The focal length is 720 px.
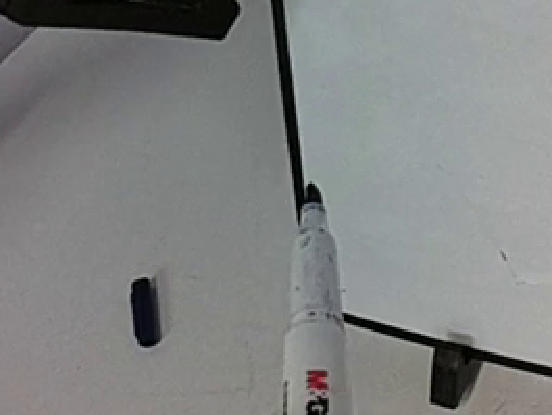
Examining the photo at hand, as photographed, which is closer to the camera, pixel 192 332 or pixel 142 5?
pixel 142 5

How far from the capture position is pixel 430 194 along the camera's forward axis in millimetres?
291

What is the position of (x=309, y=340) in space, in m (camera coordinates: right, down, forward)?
(0.005, 0.020, 0.108)

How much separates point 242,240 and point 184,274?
0.136ft

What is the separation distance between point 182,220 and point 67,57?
0.792 ft

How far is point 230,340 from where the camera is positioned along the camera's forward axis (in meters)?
0.399

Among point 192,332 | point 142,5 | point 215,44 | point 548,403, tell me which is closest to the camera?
point 142,5

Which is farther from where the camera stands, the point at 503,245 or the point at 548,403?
the point at 548,403

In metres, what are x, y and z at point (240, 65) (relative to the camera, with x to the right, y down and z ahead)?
(-0.026, -0.104, 0.521)

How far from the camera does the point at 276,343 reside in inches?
15.28

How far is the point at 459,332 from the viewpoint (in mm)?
323

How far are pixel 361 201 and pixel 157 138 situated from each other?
0.240m

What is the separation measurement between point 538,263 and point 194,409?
8.00 inches

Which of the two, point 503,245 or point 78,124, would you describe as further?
point 78,124

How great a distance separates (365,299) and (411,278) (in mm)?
31

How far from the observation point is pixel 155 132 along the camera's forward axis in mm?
515

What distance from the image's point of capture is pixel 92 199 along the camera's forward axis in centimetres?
50.2

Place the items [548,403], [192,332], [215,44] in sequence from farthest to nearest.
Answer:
[215,44] → [192,332] → [548,403]

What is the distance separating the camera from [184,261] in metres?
0.441

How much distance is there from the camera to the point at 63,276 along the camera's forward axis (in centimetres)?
47.1

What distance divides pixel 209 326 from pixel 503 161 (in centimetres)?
21.0

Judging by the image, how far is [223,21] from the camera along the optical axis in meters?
0.275

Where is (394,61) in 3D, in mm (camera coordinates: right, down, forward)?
(45, -56, 268)
